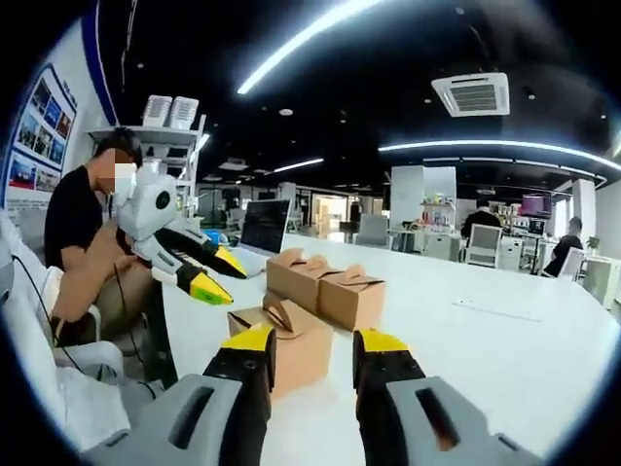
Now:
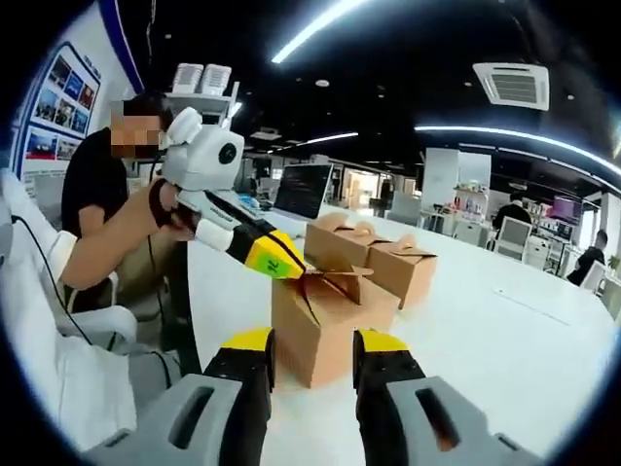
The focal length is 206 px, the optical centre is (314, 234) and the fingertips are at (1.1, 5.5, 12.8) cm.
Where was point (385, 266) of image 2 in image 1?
[334, 296]
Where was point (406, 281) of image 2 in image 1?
[353, 310]
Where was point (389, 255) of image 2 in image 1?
[337, 286]
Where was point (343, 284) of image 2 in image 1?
[283, 318]
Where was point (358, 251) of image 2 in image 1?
[309, 284]
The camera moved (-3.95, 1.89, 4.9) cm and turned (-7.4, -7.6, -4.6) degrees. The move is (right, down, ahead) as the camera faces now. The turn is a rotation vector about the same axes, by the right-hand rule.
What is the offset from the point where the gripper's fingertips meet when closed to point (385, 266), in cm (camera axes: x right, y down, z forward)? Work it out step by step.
In image 1: (334, 296)
Lens distortion: too large to triangulate
Depth by eye ≈ 32.8 cm
Right of the camera ≈ 12.0 cm
Down from the camera ≈ 5.3 cm
From the fingertips = (right, down, depth) - fingertips = (12.0, 5.3, 32.8) - (1.1, 5.5, 12.8) = (10.9, -0.2, 20.0) cm
Between the fingers? no
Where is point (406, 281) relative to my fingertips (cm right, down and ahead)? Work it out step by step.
In image 1: (353, 310)
Lens distortion: too large to triangulate
Depth by eye ≈ 29.6 cm
Right of the camera ≈ 14.6 cm
Down from the camera ≈ 7.5 cm
From the fingertips = (right, down, depth) - fingertips = (14.6, 7.5, 29.6) - (1.1, 5.5, 12.8) = (13.5, 2.0, 16.8) cm
Between the fingers? no
